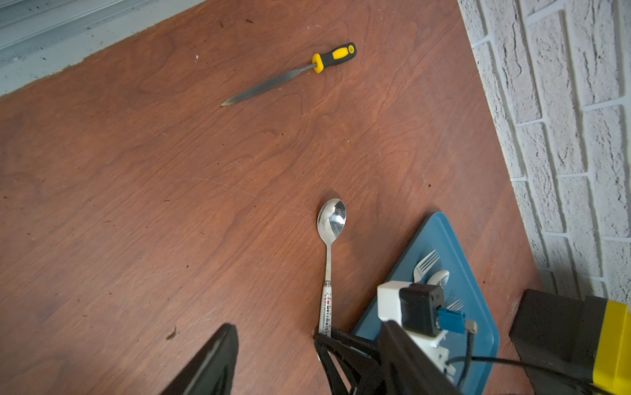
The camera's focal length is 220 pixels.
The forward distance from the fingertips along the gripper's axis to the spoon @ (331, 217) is 15.9 centimetres.
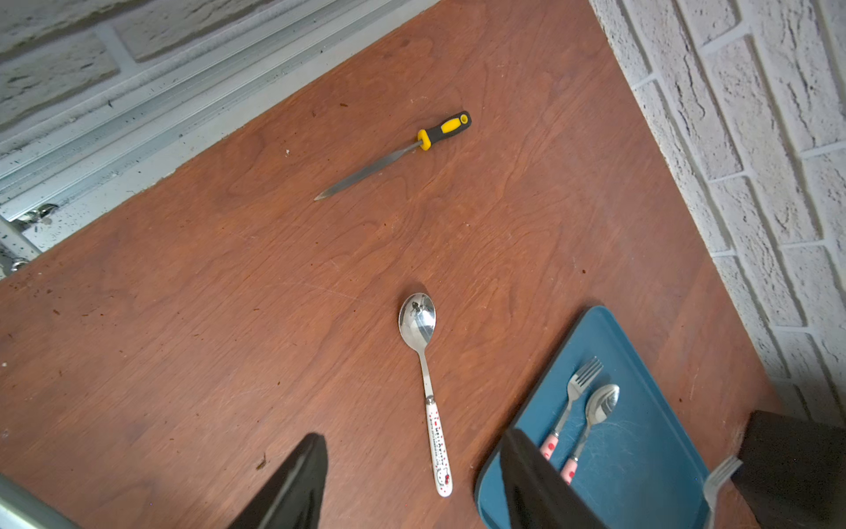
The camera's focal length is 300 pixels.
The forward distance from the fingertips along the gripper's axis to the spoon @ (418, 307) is 15.9 centimetres.
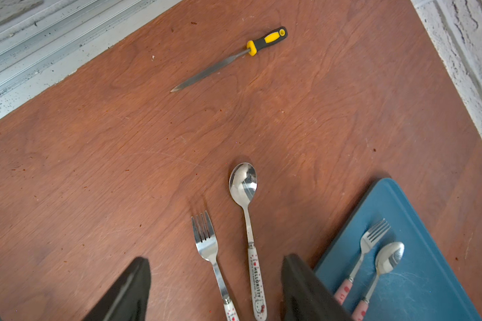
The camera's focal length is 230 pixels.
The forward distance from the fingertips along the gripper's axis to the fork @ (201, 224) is 12.6 centimetres.
